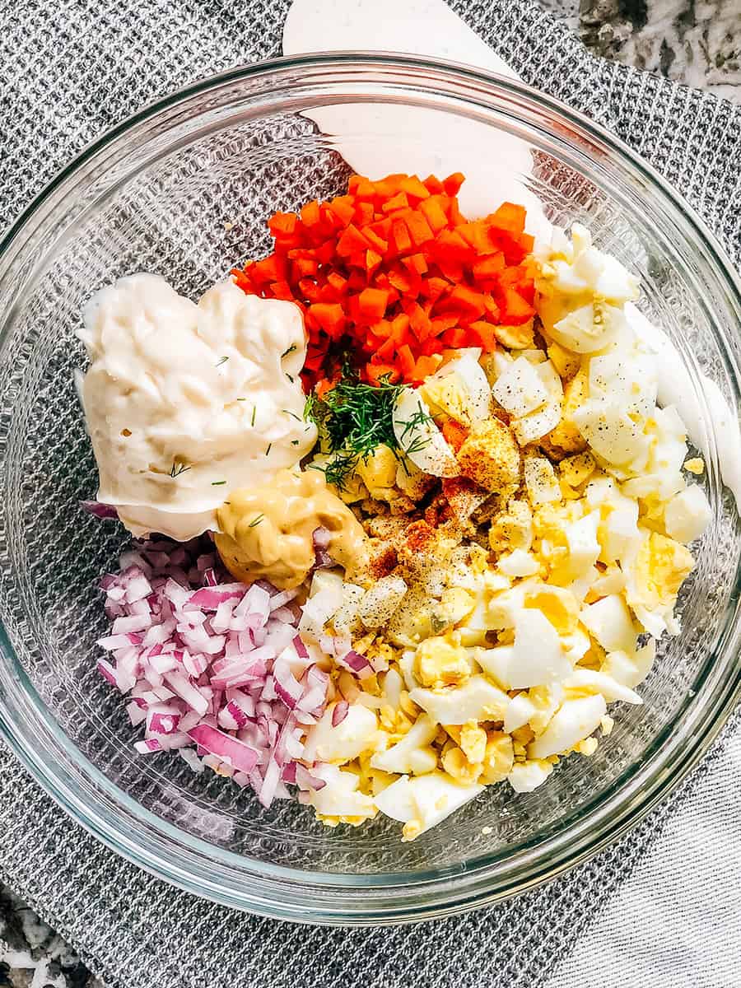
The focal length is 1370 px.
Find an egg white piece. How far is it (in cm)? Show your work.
Pixel: (425, 799)
Endpoints: (375, 804), (481, 790)
Apparent size = √((481 - 375)² + (804 - 790)²) = 107 px
Actual size ≈ 3.3 cm
Depth = focal length × actual size / apparent size = 1370 × 3.3 / 107 = 42.3 cm
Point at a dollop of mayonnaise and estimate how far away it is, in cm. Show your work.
Pixel: (189, 398)
Endpoints: (166, 534), (217, 283)
Apparent size = √((217 - 166)² + (534 - 283)²) = 256 px
Actual size ≈ 7.7 cm
Depth = focal length × actual size / apparent size = 1370 × 7.7 / 256 = 41.2 cm
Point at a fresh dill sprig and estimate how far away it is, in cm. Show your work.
Pixel: (352, 423)
Endpoints: (329, 483), (381, 379)
Apparent size = √((381 - 329)² + (483 - 379)²) = 116 px
Actual size ≈ 3.6 cm
Depth = focal length × actual size / apparent size = 1370 × 3.6 / 116 = 42.5 cm
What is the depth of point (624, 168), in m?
0.445
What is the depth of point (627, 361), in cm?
42.3
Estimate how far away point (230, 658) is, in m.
0.433
